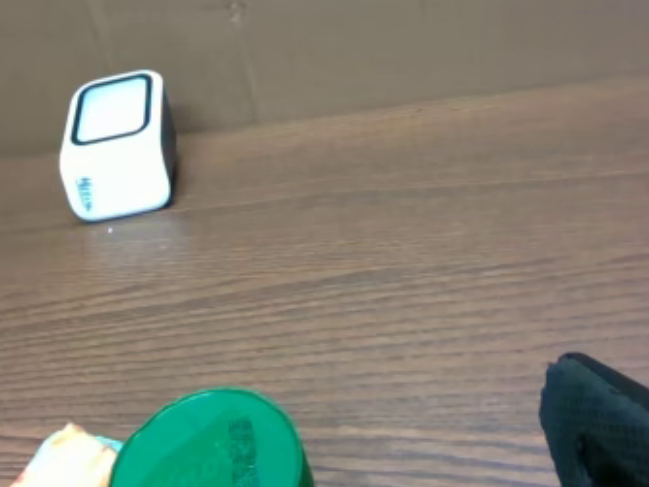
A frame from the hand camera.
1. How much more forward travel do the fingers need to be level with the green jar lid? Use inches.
3.0
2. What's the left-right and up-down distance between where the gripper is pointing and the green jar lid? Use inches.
0.4 to the left / 4.1 down
